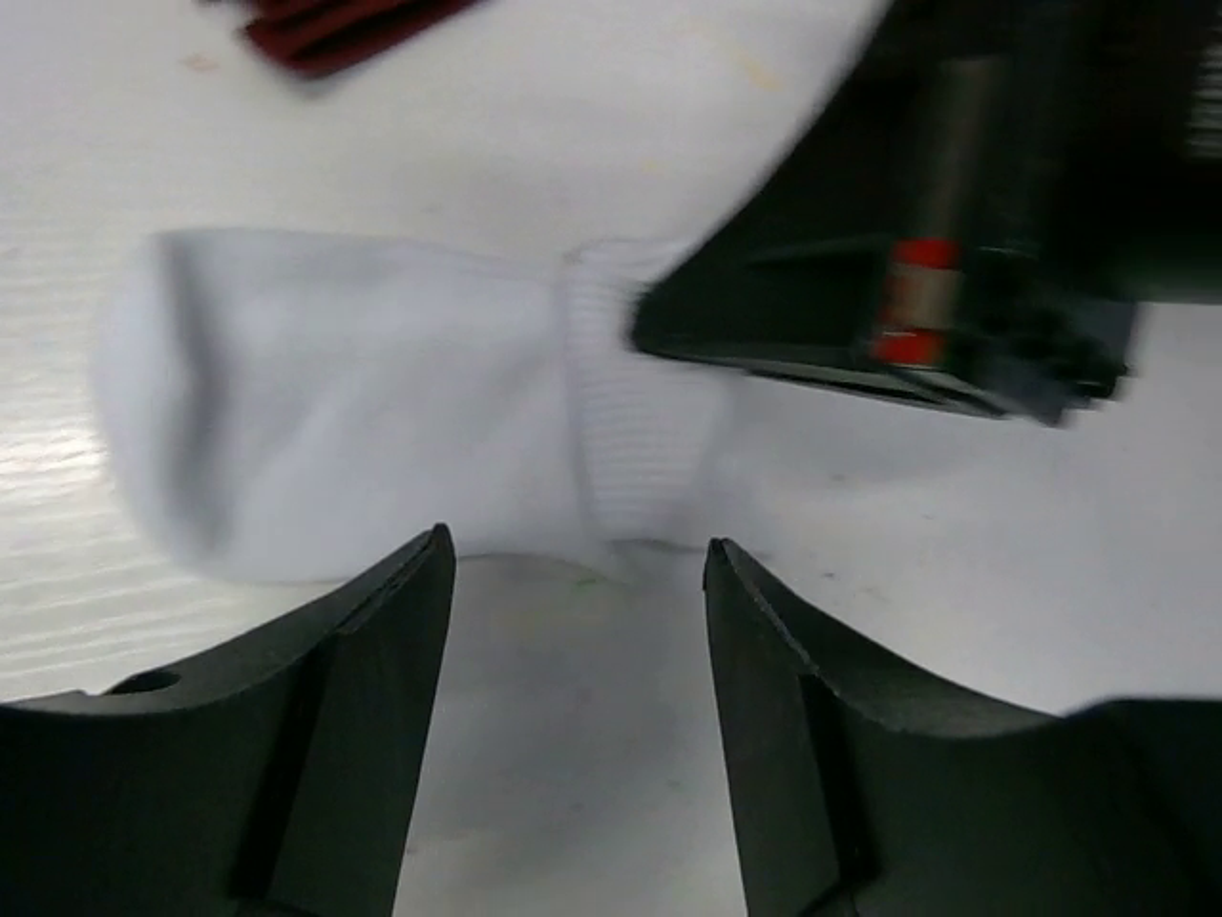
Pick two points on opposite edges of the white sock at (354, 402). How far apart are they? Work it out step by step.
True span ≈ 16.9 cm
Edges: (99, 410), (738, 391)
Apparent span = √((738 − 99)² + (410 − 391)²) = 639 px
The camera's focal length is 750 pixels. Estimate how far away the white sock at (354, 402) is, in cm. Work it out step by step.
Distance = focal length × true span ÷ apparent span = 750 × 16.9 ÷ 639 = 19.8 cm
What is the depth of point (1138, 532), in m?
0.30
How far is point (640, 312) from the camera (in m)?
0.19
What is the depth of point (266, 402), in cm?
18.2
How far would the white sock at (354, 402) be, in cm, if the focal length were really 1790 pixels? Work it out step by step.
Distance = focal length × true span ÷ apparent span = 1790 × 16.9 ÷ 639 = 47.3 cm
